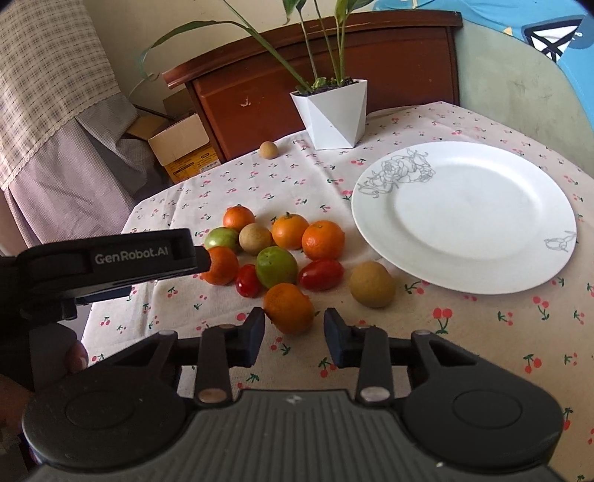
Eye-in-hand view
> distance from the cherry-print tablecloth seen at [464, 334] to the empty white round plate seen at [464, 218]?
0.100 m
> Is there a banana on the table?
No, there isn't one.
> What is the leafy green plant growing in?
The plant is growing in a white pot with angled faces.
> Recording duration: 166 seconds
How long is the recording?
The recording is 166 seconds long.
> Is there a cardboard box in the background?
Yes, there is an open cardboard box in the background.
